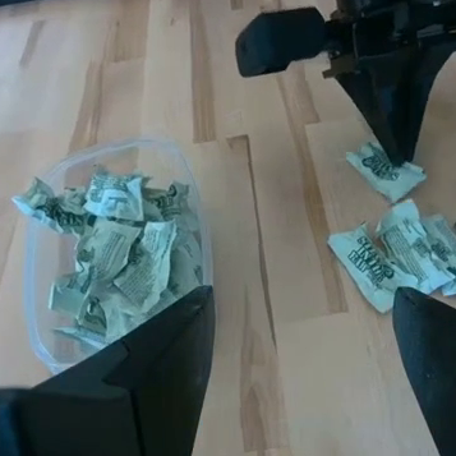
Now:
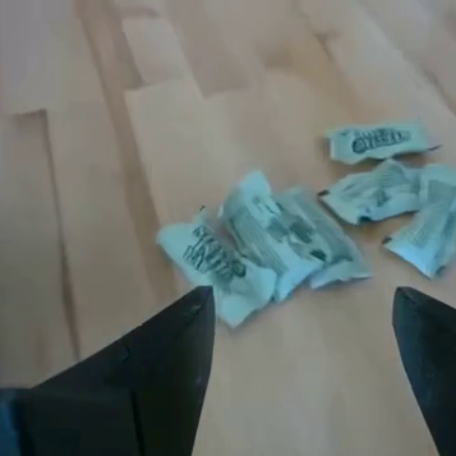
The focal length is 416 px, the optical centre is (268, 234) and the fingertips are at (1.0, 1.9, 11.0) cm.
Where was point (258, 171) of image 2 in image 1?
[409, 199]
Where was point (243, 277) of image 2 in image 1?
[390, 278]
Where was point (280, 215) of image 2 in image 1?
[424, 236]
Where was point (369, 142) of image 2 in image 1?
out of view
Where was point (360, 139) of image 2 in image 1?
out of view
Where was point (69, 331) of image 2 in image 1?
[264, 295]
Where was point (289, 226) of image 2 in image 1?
[431, 246]
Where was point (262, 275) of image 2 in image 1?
[406, 279]
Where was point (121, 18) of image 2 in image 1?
[305, 71]
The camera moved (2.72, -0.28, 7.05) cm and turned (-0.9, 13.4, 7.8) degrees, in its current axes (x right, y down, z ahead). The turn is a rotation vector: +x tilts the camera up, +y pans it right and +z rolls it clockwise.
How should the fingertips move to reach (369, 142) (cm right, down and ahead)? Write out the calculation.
Same point in image 1: out of view, so can't triangulate
Depth: about 21.7 cm
Right of the camera = (x - centre x) * depth / focal length = (369 - 268) * 21.7 / 416 = 5.3 cm
Down from the camera = (y - centre y) * depth / focal length = (142 - 234) * 21.7 / 416 = -4.8 cm
From the fingertips = (right, down, depth) - fingertips = (5.3, -4.8, 21.7) - (1.0, 1.9, 11.0) = (4.3, -6.7, 10.7) cm
Between the fingers? no
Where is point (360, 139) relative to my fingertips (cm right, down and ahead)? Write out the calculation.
Same point in image 1: out of view, so can't triangulate
Depth: about 21.7 cm
Right of the camera = (x - centre x) * depth / focal length = (360 - 268) * 21.7 / 416 = 4.8 cm
Down from the camera = (y - centre y) * depth / focal length = (139 - 234) * 21.7 / 416 = -5.0 cm
From the fingertips = (right, down, depth) - fingertips = (4.8, -5.0, 21.7) - (1.0, 1.9, 11.0) = (3.8, -6.9, 10.7) cm
Between the fingers? no
